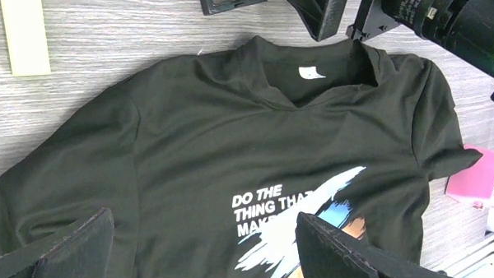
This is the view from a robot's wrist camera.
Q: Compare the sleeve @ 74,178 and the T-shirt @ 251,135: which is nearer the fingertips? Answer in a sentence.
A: Among the sleeve @ 74,178 and the T-shirt, the end effector's fingertips are closer to the sleeve.
